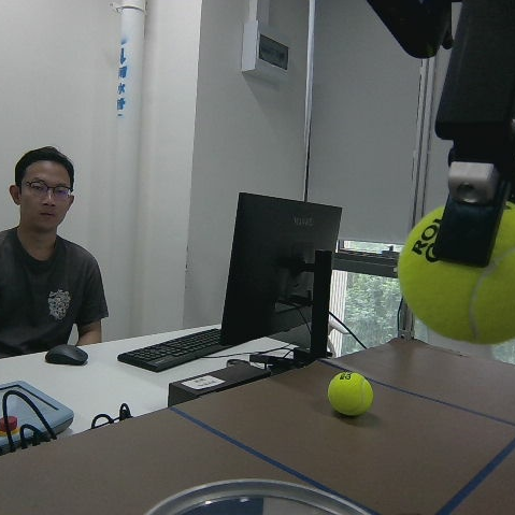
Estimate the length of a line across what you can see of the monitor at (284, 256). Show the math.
Real size ≈ 31.0 cm
Edges: (274, 334), (292, 200)
Apparent size = √((292 - 274)² + (334 - 200)²) = 135 px
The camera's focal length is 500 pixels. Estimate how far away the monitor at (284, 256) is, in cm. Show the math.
Depth = focal length · real size / apparent size = 500 · 31.0 / 135 = 114.8 cm
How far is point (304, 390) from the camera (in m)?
0.880
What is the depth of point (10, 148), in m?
2.248
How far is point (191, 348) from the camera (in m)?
1.397
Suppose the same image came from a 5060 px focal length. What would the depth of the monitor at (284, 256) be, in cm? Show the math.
Depth = focal length · real size / apparent size = 5060 · 31.0 / 135 = 1161.9 cm
